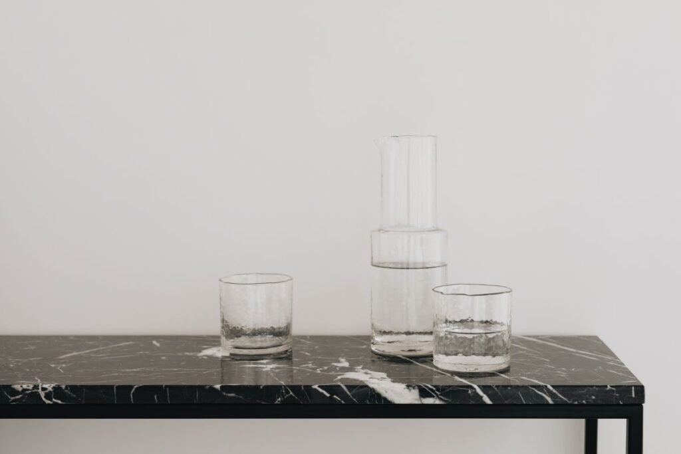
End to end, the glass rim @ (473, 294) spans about 9 centimeters.
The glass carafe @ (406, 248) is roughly 8 centimeters across.
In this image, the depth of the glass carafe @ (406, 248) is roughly 119 centimeters.
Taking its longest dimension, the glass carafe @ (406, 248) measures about 24 centimeters.
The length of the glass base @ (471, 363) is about 8 centimeters.
